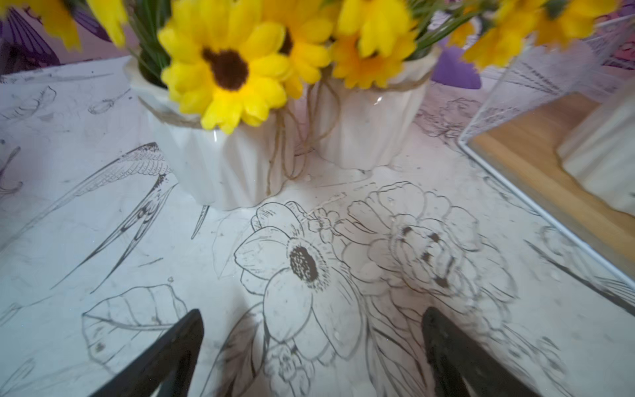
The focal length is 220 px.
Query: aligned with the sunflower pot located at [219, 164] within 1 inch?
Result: No.
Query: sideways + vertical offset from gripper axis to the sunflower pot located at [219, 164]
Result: Left 5.1 centimetres and up 4.8 centimetres.
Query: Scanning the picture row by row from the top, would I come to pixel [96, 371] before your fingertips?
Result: No.
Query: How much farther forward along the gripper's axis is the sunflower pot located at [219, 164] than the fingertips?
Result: 5.2 centimetres.
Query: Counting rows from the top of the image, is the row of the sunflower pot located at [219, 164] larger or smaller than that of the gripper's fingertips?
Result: Smaller.
